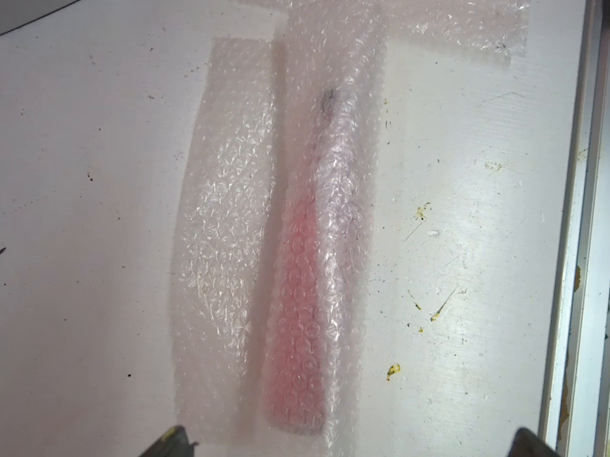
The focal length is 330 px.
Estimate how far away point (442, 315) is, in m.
0.26
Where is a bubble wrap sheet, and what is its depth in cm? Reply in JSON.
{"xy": [221, 285], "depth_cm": 25.5}
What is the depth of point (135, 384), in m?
0.25
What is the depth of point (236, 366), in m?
0.25
